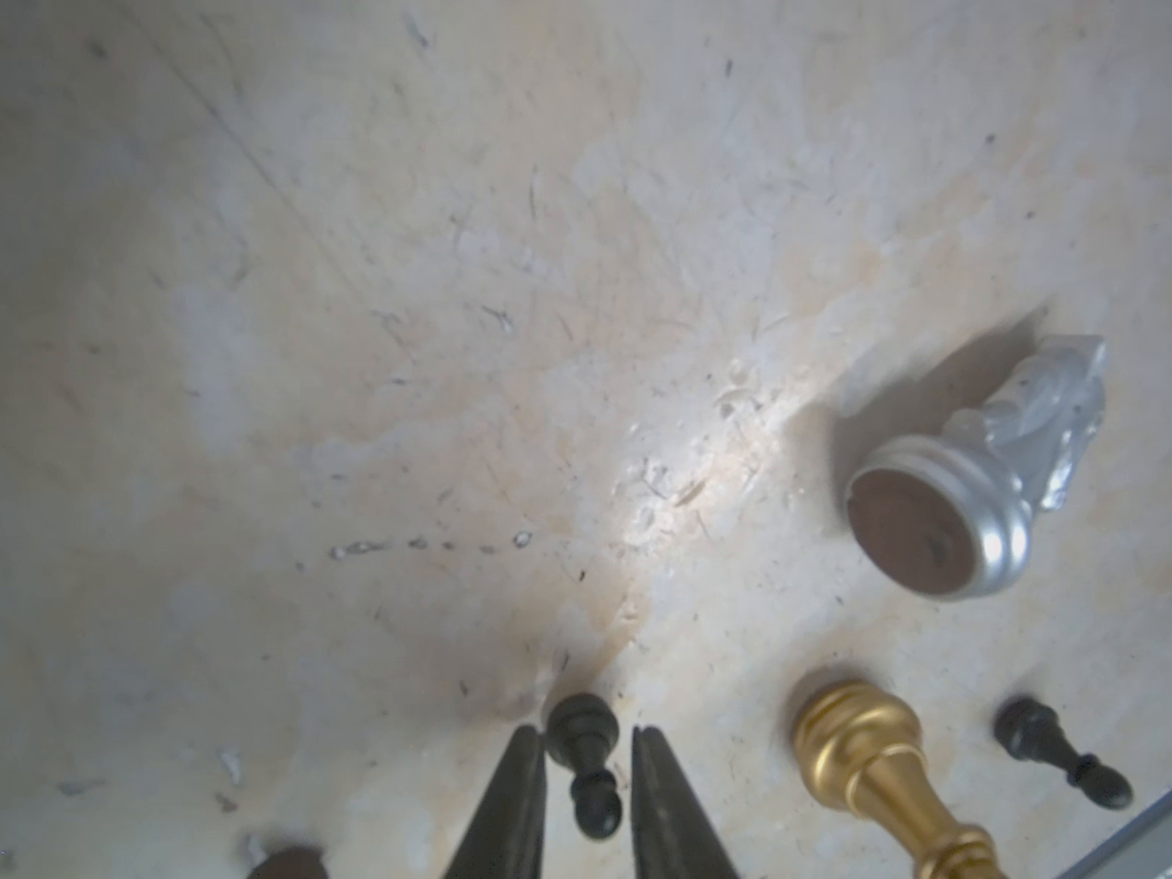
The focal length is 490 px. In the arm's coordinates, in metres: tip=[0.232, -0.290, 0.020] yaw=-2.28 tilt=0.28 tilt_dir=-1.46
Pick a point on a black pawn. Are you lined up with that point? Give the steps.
Black pawn: at (581, 763)
Going straight down, the gripper lands at: (569, 735)
Error right in the image ≈ 0.002 m
Error up in the image ≈ -0.002 m
Image right, in the arm's axes = (cos(yaw), sin(yaw)) = (cos(-2.28), sin(-2.28)) = (-0.651, -0.759)
Image up, in the arm's axes = (-sin(yaw), cos(yaw)) = (0.759, -0.651)
Move = error right · image right + error up · image up = 0.002 · (-0.651, -0.759) + (-0.002) · (0.759, -0.651) = (-0.003, 0.000) m
Target = tip + move = (0.232, -0.290) + (-0.003, 0.000) = (0.229, -0.290) m
Distance to move = √((-0.003)² + 0.000²) = 0.003 m
Lined up (within 0.02 m)? 0.003 < 0.02, so yes
